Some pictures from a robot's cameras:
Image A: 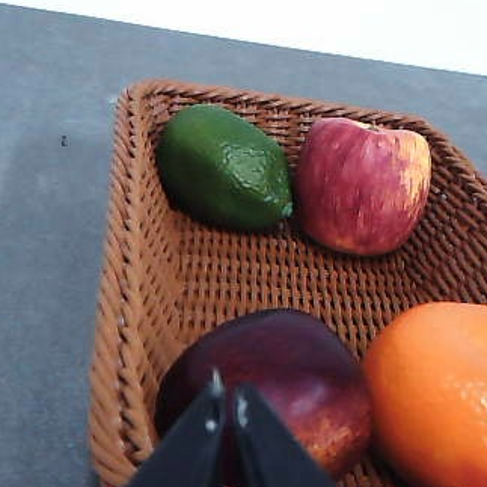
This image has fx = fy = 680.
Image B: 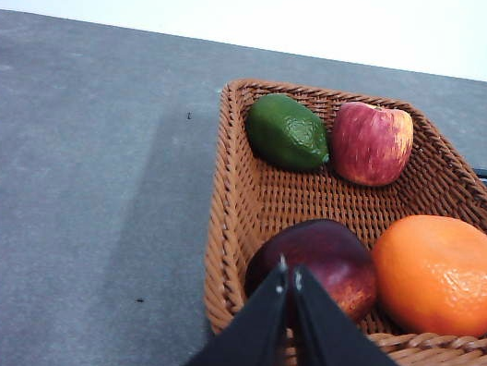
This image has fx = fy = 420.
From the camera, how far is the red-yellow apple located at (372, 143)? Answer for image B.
Close to 33.8 cm.
